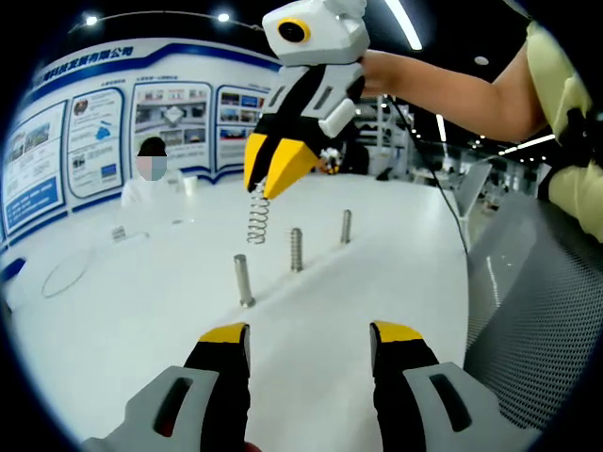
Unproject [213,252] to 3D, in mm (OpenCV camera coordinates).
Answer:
(-152, 36, 302)

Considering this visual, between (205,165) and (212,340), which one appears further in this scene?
(205,165)

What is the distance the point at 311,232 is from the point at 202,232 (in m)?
0.232

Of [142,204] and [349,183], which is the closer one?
[142,204]

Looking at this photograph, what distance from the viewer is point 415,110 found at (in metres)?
3.297

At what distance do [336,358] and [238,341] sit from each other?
9.4cm

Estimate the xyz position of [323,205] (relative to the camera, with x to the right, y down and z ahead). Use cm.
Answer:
(5.3, -7.5, 59.2)

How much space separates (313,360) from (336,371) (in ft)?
0.071

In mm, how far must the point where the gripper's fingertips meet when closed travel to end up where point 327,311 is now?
84

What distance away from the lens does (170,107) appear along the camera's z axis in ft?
4.677

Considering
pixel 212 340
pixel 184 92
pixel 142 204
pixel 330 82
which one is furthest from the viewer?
pixel 184 92

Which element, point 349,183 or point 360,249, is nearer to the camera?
point 360,249

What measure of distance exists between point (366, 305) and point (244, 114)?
8.655 ft

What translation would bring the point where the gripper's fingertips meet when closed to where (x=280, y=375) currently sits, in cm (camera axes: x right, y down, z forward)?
(-2.3, 5.2, 0.7)

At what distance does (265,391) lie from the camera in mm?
108

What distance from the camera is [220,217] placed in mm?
483

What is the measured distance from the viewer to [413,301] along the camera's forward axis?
199 millimetres

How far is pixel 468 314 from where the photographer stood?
0.162 metres

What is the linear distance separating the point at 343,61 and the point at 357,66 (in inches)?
0.48

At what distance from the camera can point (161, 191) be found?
3.326ft

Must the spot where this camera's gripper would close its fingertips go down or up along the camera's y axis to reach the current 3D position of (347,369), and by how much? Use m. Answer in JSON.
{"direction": "down", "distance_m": 0.051}

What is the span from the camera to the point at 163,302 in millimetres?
181

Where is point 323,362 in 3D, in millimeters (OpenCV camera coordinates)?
(14, 106, 136)

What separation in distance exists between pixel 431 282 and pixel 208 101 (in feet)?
8.231

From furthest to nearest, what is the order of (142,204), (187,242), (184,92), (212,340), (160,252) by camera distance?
(184,92) → (142,204) → (187,242) → (160,252) → (212,340)

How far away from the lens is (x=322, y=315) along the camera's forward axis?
0.187 m

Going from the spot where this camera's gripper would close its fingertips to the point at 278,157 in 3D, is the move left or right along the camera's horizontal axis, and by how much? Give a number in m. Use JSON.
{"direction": "left", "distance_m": 0.023}
